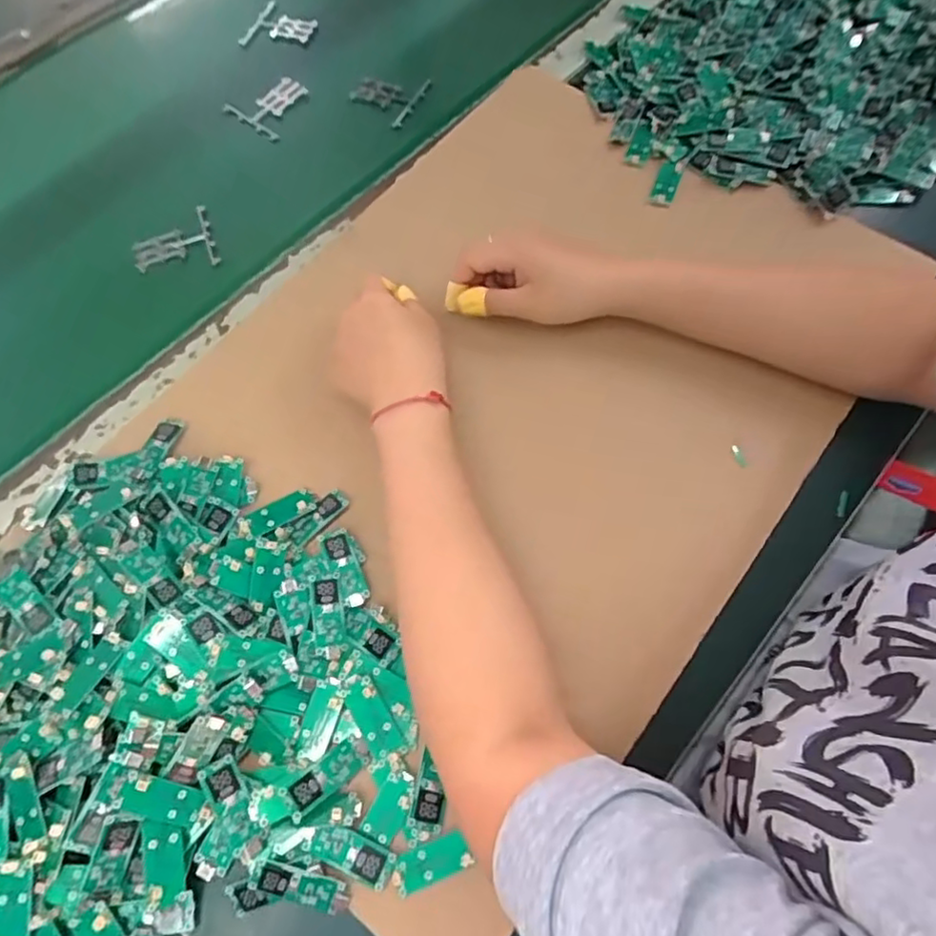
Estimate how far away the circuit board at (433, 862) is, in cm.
33.7
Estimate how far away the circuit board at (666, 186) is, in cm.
52.4
